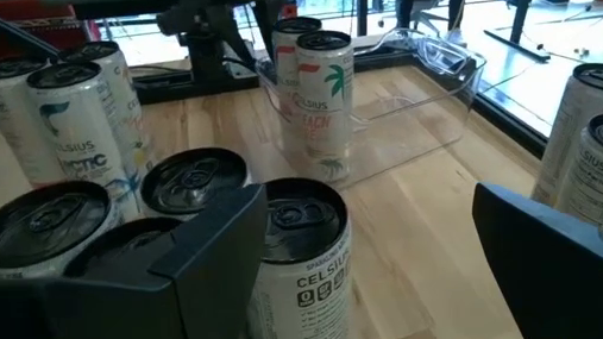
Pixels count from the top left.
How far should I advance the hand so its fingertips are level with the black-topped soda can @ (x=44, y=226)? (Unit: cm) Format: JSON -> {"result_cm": 5.3}
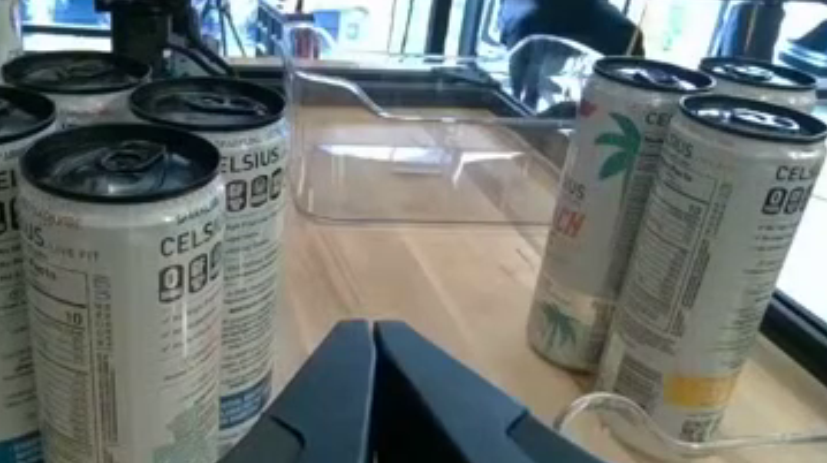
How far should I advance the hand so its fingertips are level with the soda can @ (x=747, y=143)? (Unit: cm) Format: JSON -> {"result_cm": 17.3}
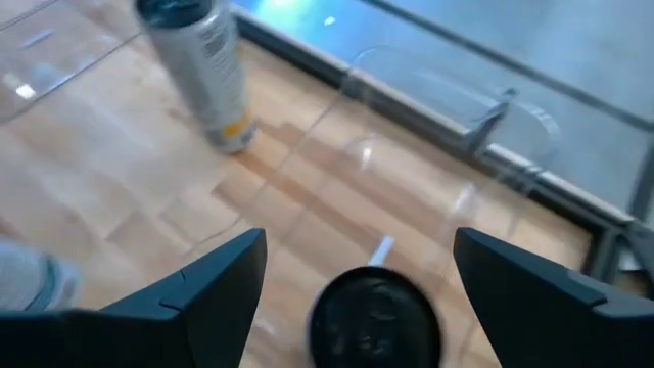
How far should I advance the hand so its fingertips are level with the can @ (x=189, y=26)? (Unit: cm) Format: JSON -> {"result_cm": 14.2}
